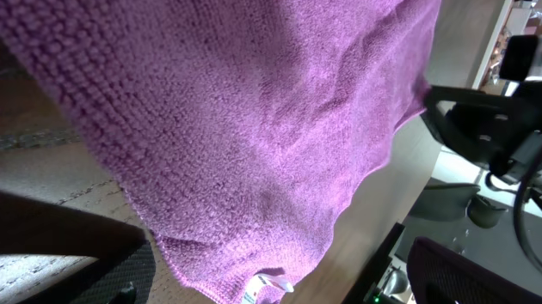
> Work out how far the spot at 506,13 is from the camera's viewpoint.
I'd say 85.1 cm.
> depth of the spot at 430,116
Somewhere near 26.9 cm.
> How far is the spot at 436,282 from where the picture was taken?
Depth: 7.0 cm.
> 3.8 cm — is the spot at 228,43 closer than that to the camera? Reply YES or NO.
NO
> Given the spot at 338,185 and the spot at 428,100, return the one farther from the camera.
The spot at 428,100 lies farther out.
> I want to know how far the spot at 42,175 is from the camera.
I'd estimate 6.6 cm.
